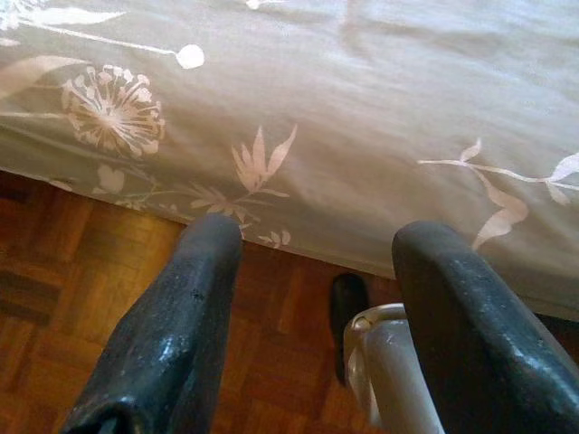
1. Depth to the surface at (56, 357), please. No need to be exact.
0.72 meters
2. Tell me which of the surface at (207, 262) and the surface at (197, 153) is more distant from the lens.
the surface at (197, 153)
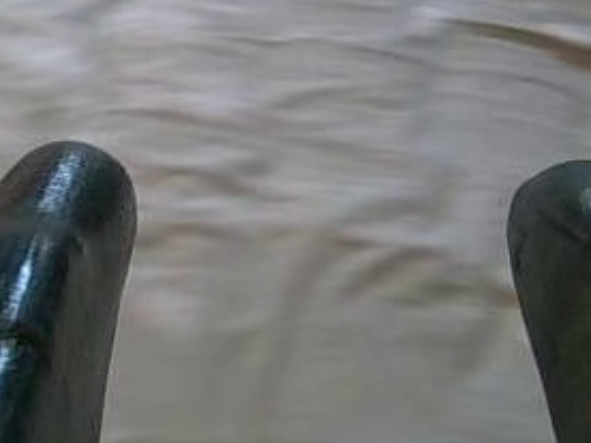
3. Depth to the surface at (300, 28), please. No need to be exact.
0.73 meters
4. Tell me which of the surface at (165, 416) and the surface at (476, 283) is more distant from the lens.
the surface at (476, 283)
